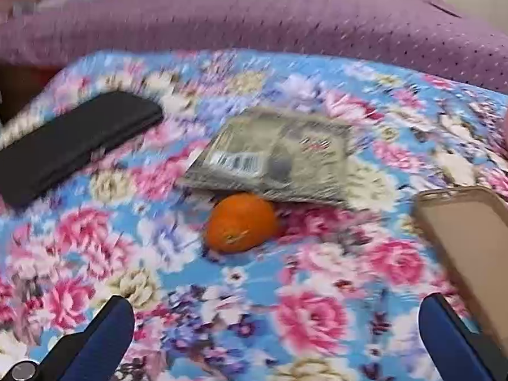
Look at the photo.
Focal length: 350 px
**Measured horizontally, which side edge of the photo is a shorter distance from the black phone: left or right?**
Left

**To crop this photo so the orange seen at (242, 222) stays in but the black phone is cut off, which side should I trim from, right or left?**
Left

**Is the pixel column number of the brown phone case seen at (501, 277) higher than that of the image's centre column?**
Yes

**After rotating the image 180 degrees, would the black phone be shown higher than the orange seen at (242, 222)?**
No

